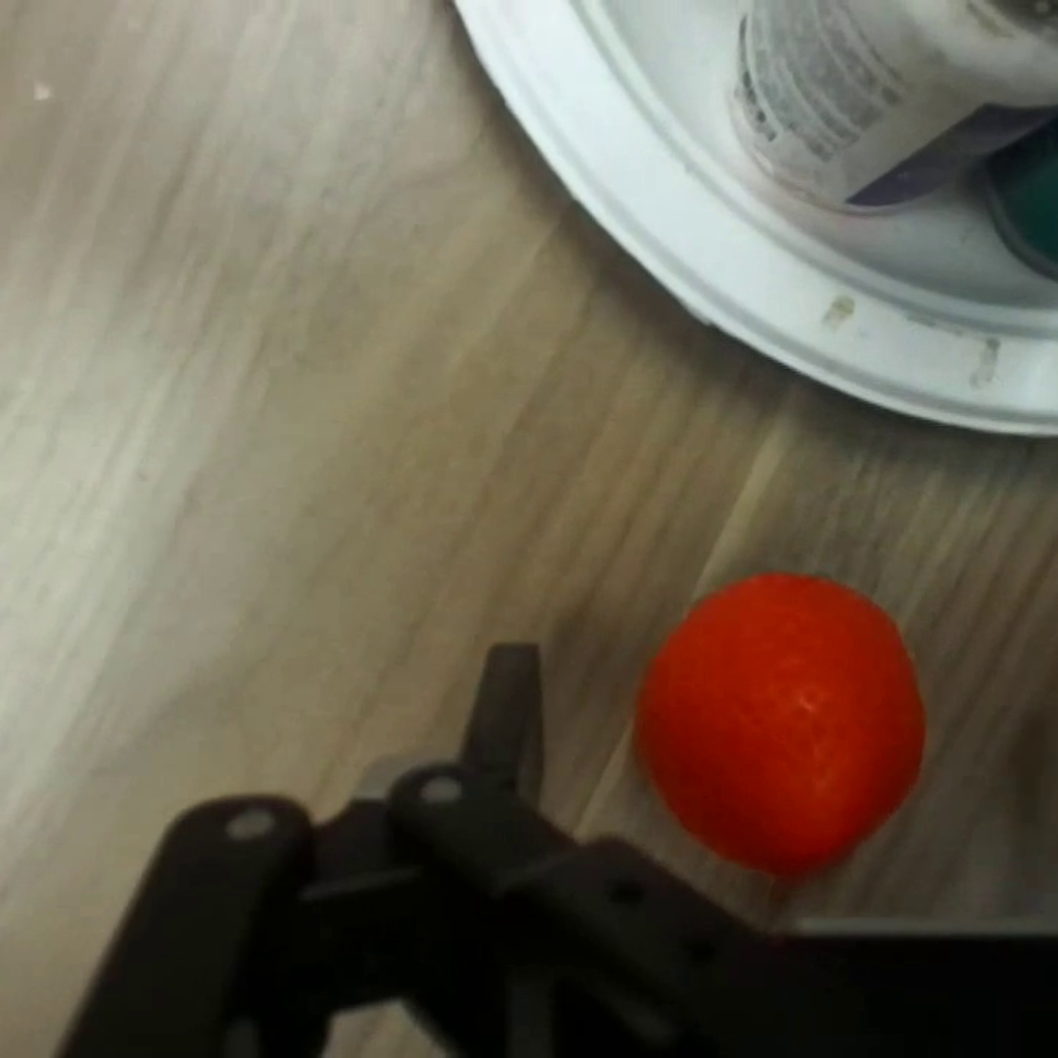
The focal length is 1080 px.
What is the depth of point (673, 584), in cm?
18.8
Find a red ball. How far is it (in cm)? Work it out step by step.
Pixel: (782, 722)
Opposite edges: (689, 835), (879, 607)
Size in pixels = sqrt((879 - 689)^2 + (835 - 607)^2) = 297 px
Physical size ≈ 4.4 cm
Depth = focal length * physical size / size in pixels = 1080 * 4.4 / 297 = 16.0 cm
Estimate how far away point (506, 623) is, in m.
0.184
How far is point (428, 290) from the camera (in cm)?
17.9
